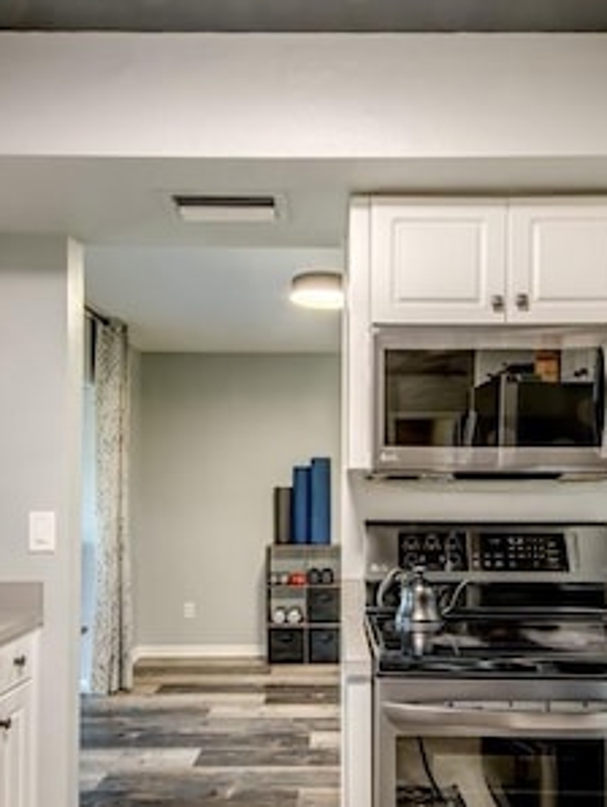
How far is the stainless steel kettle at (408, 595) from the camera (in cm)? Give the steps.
Endpoints: (373, 604), (441, 604)
Real span ~ 18.3 cm
Span in the image = 441 - 373 = 68 px
Focal length ~ 820 px
Distance = focal length * real span / span in the image = 820 * 18.3 / 68 = 220.7 cm
